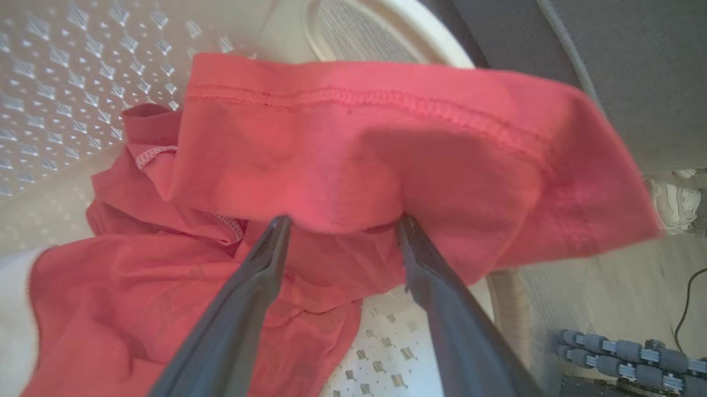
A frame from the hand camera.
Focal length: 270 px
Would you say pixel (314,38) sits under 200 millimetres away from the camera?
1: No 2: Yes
1: No
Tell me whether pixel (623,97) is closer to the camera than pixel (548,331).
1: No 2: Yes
2: Yes
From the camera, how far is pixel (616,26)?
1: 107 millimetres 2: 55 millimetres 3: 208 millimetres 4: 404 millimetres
3: 208 millimetres
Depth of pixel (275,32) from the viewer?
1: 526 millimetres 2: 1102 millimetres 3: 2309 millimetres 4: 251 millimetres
4: 251 millimetres
